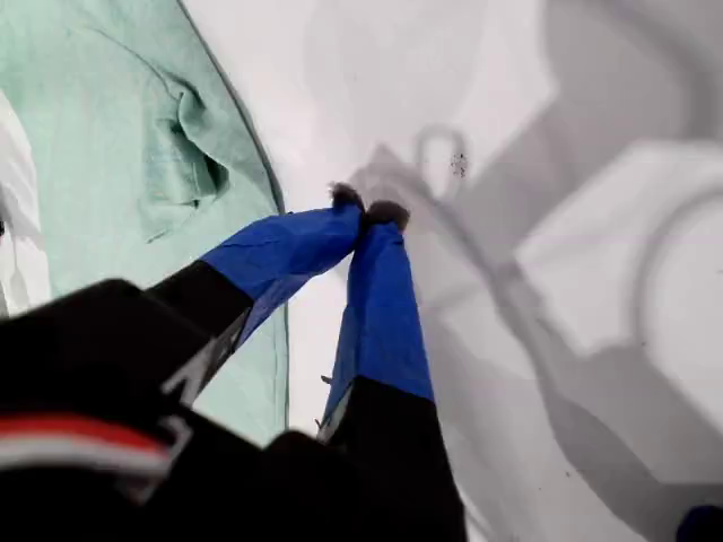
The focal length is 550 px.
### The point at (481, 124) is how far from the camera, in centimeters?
I'd say 14.9 centimeters.

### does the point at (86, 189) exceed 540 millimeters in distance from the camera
No.

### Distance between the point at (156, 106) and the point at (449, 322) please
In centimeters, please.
Around 16.3 centimeters, point to point.

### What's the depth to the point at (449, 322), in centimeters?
Roughly 18.2 centimeters.

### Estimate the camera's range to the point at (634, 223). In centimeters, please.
It's about 13.2 centimeters away.

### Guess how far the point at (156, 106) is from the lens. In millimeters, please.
Looks like 248 millimeters.

